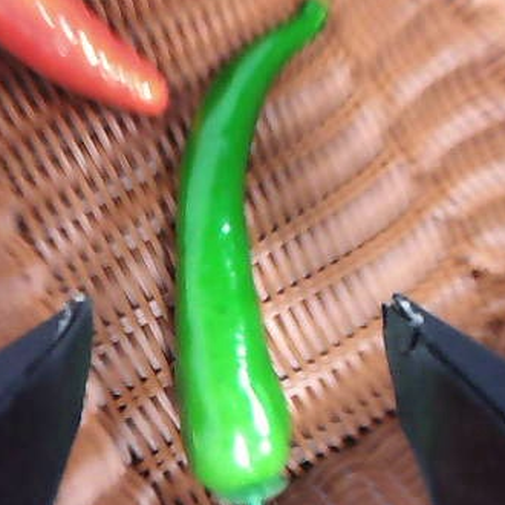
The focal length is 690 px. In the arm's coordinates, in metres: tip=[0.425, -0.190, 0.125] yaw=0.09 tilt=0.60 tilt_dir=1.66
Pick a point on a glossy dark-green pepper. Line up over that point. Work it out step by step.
Glossy dark-green pepper: pixel (234, 404)
Spot straight below the gripper: (242, 332)
Error right in the image ≈ -0.002 m
Error up in the image ≈ -0.020 m
Image right, in the arm's axes = (cos(yaw), sin(yaw)) = (cos(0.09), sin(0.09)) = (0.996, 0.090)
Image up, in the arm's axes = (-sin(yaw), cos(yaw)) = (-0.090, 0.996)
Move = error right × image right + error up × image up = -0.002 × (0.996, 0.090) + (-0.020) × (-0.090, 0.996) = (0.000, -0.020) m
Target = tip + move = (0.425, -0.190) + (0.000, -0.020) = (0.425, -0.210) m
Length of the move = √(0.000² + (-0.020)²) = 0.02000 m
Lined up to begin with (within 0.02 m)? 0.02000 ≥ 0.02, so no
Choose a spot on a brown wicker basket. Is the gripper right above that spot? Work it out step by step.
Brown wicker basket: pixel (441, 162)
Spot straight below the gripper: (242, 332)
Error right in the image ≈ 0.068 m
Error up in the image ≈ 0.056 m
Image right, in the arm's axes = (cos(yaw), sin(yaw)) = (cos(0.09), sin(0.09)) = (0.996, 0.090)
Image up, in the arm's axes = (-sin(yaw), cos(yaw)) = (-0.090, 0.996)
Move = error right × image right + error up × image up = 0.068 × (0.996, 0.090) + 0.056 × (-0.090, 0.996) = (0.063, 0.062) m
Target = tip + move = (0.425, -0.190) + (0.063, 0.062) = (0.488, -0.128) m
Length of the move = √(0.063² + 0.062²) = 0.088 m
Lined up (within 0.02 m)? 0.088 ≥ 0.02, so no
